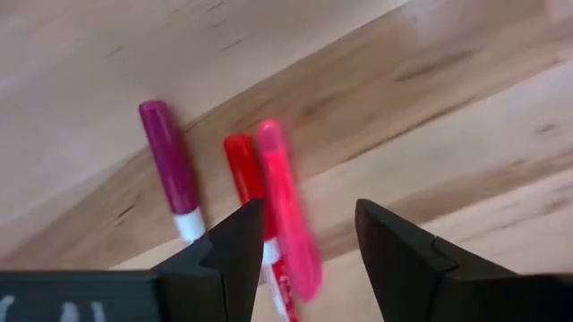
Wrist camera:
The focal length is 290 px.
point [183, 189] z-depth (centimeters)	12.2
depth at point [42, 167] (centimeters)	12.6
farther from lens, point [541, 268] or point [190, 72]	point [541, 268]
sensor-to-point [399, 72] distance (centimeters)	10.6
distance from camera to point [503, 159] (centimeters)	11.9
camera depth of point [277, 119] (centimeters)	11.5
